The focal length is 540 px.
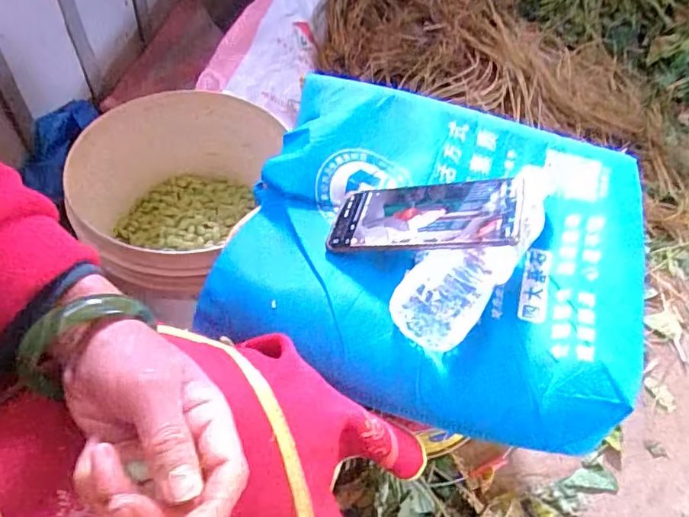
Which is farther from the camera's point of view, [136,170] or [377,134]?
[136,170]

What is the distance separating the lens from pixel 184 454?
0.789ft

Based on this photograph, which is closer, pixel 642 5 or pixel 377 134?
pixel 377 134

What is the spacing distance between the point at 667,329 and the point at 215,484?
873 millimetres

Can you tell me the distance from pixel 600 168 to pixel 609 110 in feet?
2.321

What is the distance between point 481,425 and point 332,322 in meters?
0.142

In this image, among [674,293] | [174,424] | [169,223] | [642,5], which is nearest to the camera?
[174,424]

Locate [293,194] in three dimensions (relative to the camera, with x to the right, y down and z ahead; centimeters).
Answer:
(-4.7, -5.8, 49.4)

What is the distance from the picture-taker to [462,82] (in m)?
1.064

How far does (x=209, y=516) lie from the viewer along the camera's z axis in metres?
0.225

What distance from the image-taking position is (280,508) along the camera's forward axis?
0.290 meters

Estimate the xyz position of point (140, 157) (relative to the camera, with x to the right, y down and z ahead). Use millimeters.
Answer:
(-275, -136, 728)

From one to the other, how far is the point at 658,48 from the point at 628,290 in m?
1.061

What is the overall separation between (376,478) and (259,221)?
1.026 ft

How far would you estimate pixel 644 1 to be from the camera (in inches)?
48.29

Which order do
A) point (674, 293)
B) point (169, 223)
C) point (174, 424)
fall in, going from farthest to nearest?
point (674, 293) → point (169, 223) → point (174, 424)

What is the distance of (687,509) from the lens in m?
0.728

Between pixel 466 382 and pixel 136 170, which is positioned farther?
pixel 136 170

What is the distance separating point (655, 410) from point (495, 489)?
0.285 meters

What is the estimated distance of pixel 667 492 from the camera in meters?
0.741

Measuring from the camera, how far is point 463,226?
1.400 feet

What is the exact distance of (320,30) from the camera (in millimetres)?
1128

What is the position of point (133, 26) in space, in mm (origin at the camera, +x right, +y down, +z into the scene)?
(-415, -457, 1062)
